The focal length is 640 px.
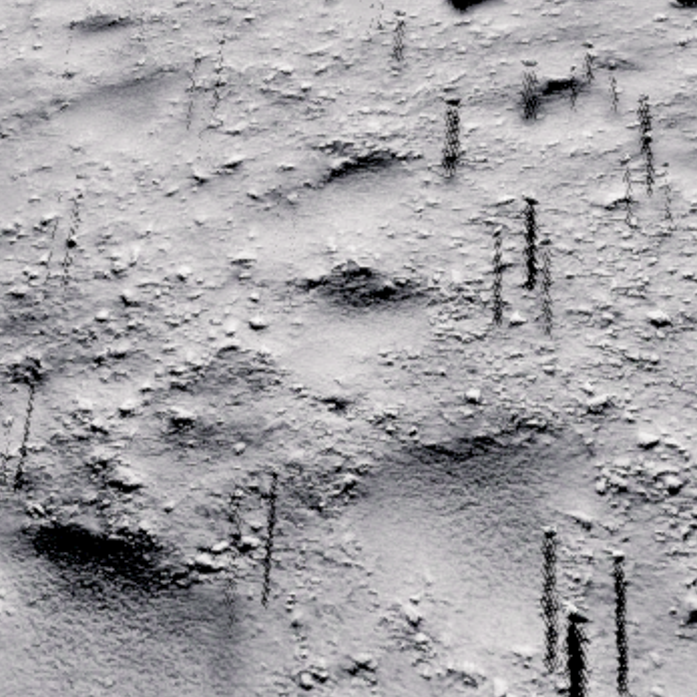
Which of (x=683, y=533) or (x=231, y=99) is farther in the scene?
(x=231, y=99)

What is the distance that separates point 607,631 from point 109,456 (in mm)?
2335

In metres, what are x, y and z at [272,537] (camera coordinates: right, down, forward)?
(-0.35, 0.86, 2.82)

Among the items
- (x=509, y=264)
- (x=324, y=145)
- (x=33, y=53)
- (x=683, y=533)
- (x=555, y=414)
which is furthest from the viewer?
(x=33, y=53)

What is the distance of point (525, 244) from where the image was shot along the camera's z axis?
12.5 ft

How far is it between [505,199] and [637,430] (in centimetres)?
159

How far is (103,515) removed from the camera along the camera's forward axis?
9.56ft

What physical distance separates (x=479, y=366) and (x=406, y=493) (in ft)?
2.55

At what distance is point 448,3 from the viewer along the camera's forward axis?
538 cm

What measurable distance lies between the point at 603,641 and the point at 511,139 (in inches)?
118

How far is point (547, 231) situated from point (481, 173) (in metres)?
0.61

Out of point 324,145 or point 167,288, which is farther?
point 324,145

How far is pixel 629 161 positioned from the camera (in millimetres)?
4165

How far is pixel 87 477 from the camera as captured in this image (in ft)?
9.99

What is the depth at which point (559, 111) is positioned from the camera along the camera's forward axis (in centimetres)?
451

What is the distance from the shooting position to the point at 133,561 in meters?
2.77

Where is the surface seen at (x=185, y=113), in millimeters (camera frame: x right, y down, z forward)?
(-1266, -1769, 4906)

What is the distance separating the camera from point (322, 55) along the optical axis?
516cm

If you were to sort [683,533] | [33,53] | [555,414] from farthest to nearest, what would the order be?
1. [33,53]
2. [555,414]
3. [683,533]

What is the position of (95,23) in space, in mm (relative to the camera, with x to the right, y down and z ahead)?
(-2354, -2971, 5856)

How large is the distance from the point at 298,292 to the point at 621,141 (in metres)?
2.15

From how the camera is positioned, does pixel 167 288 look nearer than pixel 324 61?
Yes

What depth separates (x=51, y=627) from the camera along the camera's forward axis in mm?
2590
